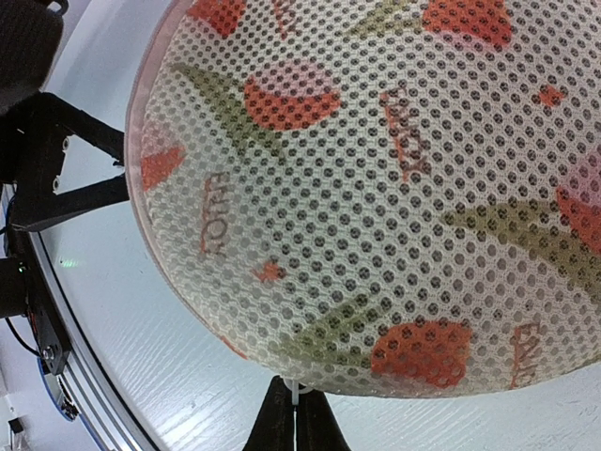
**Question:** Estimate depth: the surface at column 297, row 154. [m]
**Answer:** 0.068

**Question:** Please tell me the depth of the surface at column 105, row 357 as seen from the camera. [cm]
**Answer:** 22.5

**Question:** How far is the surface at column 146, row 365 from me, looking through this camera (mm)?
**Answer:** 200

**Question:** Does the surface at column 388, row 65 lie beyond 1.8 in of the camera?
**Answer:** Yes

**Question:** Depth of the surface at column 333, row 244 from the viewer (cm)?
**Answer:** 6.4

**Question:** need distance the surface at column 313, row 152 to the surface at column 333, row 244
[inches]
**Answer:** 0.8

